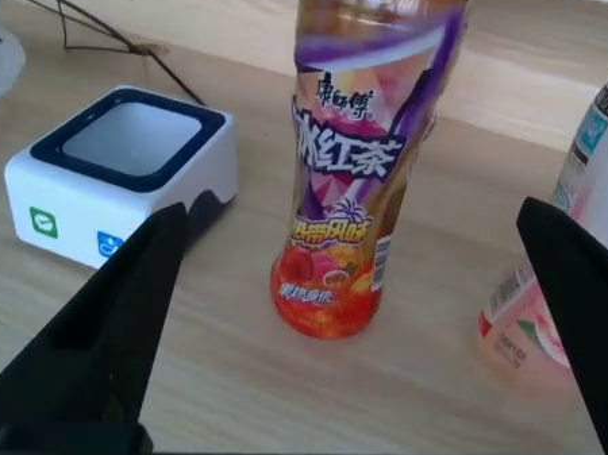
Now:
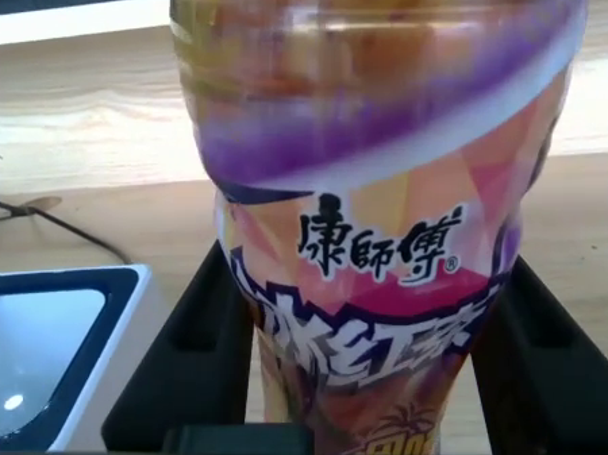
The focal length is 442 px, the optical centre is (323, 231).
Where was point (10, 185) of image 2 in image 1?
[132, 25]
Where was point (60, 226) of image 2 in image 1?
[165, 71]
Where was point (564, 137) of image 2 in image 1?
hidden
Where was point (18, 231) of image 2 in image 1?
[133, 65]
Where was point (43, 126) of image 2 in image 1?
out of view
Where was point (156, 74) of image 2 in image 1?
out of view
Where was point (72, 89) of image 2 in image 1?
out of view
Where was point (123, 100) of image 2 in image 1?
out of view
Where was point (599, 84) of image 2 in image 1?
out of view
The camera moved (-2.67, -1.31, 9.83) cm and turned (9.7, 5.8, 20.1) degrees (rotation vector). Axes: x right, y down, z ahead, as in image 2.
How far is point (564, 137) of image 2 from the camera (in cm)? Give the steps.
In image 1: hidden, so can't triangulate
Estimated depth ≈ 41.5 cm
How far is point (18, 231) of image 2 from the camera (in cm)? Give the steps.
In image 1: (133, 65)
Lens distortion: small
Without the rotation = (133, 65) rotated by (-9.7, -5.8, -20.1) degrees = (52, 221)
Disparity in x = 52 - 18 = 34 px
Pixels from centre = 52 - 323 = -271 px
Depth = (focal length * move right - pixels from centre * move ahead) / disparity = (442 * (-2.67) - (-271) * 9.83) / 34 = (-1180.14 - (-2663.93)) / 34 = 1483.79 / 34 = 43.6 cm
